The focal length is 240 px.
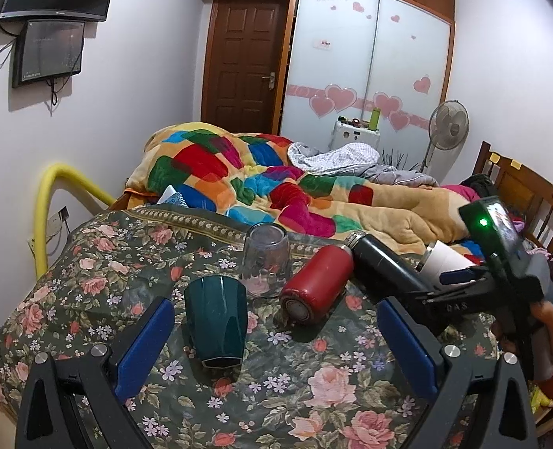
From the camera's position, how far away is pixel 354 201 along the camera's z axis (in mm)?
794

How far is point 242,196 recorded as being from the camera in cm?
75.4

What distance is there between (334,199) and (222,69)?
2413 mm

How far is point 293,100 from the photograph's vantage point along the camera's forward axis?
194.0 centimetres

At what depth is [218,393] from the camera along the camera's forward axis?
20.5 cm

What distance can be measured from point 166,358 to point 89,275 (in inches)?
9.35

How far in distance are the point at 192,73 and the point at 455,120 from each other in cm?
264.5

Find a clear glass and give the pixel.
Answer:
[266, 266]

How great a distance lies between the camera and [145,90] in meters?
1.49

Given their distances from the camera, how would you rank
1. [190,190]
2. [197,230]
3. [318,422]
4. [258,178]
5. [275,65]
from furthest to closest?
[275,65]
[258,178]
[190,190]
[197,230]
[318,422]

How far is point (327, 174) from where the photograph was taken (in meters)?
0.90

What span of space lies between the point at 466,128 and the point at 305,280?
2049 mm

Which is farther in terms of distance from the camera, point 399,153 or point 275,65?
point 275,65

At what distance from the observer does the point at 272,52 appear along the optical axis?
2.19m

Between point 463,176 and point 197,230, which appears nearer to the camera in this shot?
point 197,230

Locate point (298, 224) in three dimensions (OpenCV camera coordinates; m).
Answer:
(0.054, 0.000, 0.597)

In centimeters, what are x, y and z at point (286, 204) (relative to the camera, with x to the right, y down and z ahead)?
(2.9, -5.6, 67.9)

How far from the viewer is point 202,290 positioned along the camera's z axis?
0.794ft
